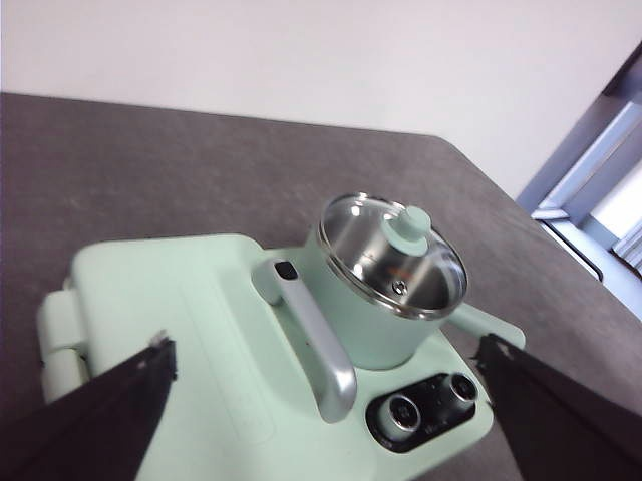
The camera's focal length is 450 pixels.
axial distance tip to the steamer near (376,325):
23.3 centimeters.
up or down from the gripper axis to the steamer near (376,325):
Down.
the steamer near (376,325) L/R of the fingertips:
Right.
